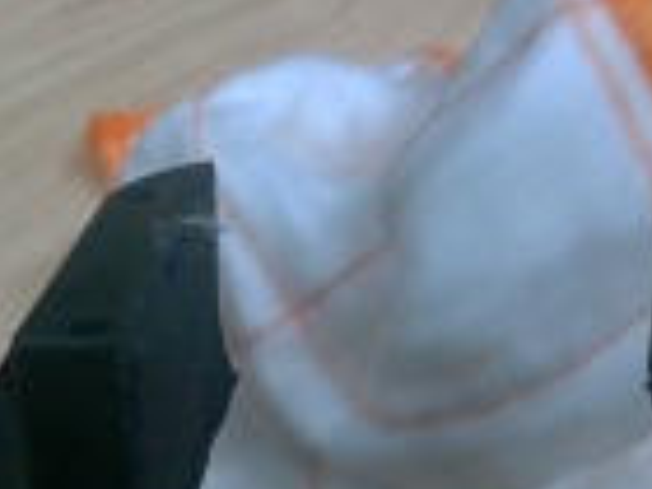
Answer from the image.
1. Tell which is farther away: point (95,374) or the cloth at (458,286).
The cloth at (458,286) is further.
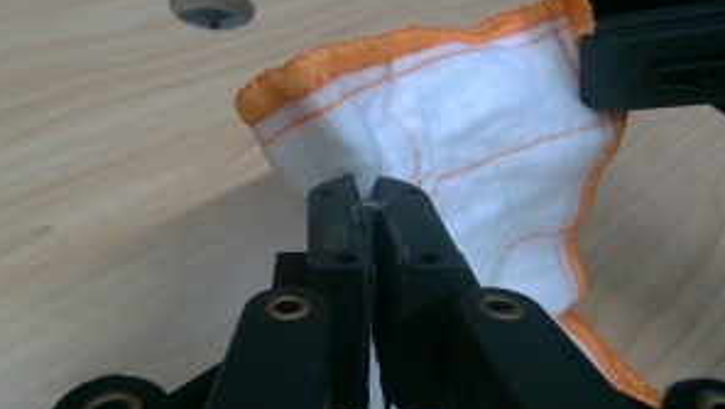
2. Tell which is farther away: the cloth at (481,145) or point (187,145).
Point (187,145) is further.
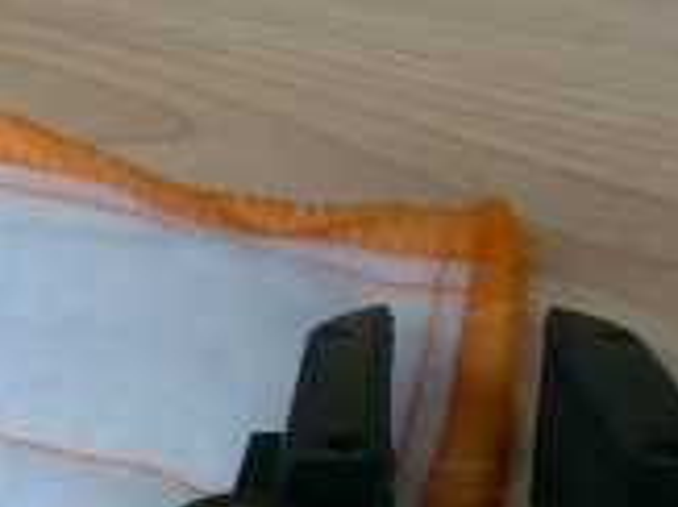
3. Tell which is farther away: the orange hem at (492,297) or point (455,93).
Point (455,93) is further.
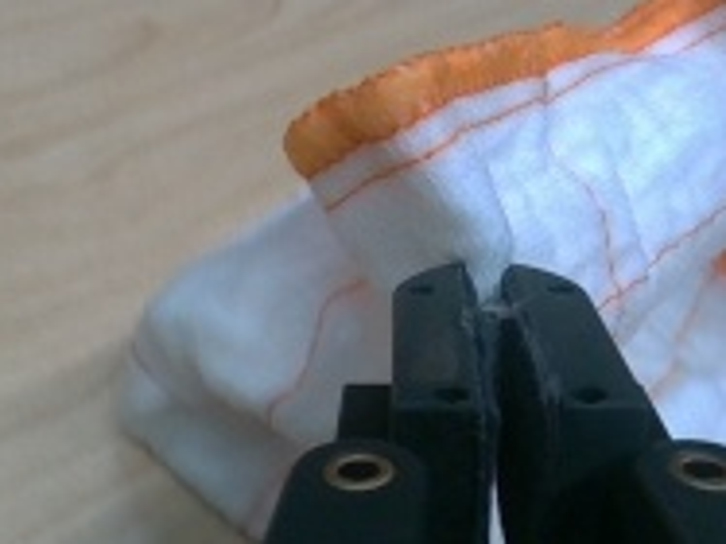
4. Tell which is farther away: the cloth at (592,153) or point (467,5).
Point (467,5) is further.
